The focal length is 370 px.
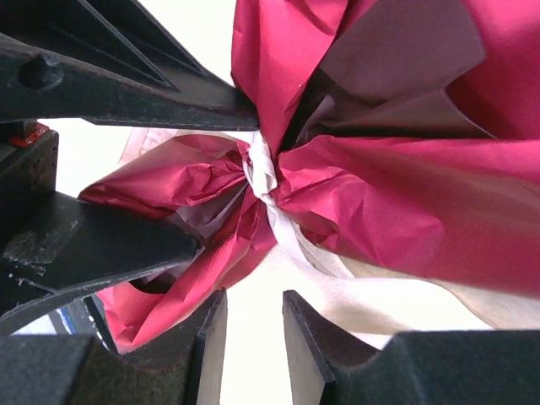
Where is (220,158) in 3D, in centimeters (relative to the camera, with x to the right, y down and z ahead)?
(-2.2, -2.0, 16.4)

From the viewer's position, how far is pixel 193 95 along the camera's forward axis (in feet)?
0.405

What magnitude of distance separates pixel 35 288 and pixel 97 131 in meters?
0.182

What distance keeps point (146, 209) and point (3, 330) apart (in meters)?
0.078

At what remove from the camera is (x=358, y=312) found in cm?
17.9

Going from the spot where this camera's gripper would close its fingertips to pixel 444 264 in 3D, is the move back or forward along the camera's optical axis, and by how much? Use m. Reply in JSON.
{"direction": "back", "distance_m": 0.018}

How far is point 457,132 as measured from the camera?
3.73 inches

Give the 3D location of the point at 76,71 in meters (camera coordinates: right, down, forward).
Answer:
(-0.048, -0.032, 0.089)

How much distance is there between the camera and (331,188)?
138mm

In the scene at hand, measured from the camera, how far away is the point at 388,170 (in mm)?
118

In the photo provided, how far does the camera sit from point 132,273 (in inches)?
6.62

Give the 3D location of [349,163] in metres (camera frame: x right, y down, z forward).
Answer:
(0.028, -0.014, 0.129)

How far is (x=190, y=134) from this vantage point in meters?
0.177

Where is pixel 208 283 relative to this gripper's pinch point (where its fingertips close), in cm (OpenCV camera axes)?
(-2.4, 0.2, 3.3)

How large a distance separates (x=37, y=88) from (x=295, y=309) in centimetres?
9.1

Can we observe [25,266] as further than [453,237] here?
Yes

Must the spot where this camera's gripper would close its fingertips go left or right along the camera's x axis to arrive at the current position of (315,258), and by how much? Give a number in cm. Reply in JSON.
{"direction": "right", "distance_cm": 2.9}

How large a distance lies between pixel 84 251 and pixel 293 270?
0.104 meters

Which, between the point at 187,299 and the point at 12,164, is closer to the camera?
the point at 12,164

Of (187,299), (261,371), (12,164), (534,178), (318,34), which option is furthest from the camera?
(261,371)

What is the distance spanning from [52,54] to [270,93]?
0.065 m

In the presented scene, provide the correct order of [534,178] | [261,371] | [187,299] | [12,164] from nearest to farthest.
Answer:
[534,178]
[12,164]
[187,299]
[261,371]

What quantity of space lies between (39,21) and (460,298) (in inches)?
6.98

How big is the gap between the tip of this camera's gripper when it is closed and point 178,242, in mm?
63

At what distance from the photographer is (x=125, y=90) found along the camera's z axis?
0.101 metres

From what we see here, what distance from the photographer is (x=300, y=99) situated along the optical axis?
13.0cm

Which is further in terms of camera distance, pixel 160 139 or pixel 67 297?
pixel 160 139
